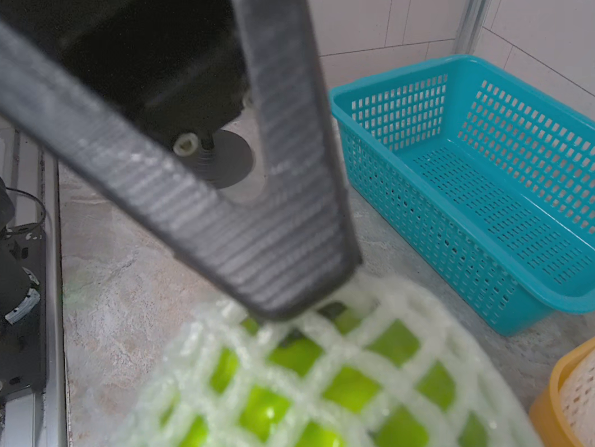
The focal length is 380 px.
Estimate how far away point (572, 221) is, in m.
0.47
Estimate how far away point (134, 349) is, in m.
0.36
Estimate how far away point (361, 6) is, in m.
0.62
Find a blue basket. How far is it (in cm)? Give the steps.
Position in the image: (543, 213)
Opposite edges: (422, 255), (570, 109)
Apparent size = √((570 − 422)² + (255 − 109)²) = 208 px
Real size ≈ 25.1 cm
Distance from the camera = focal length × real size / apparent size = 380 × 25.1 / 208 = 45.9 cm
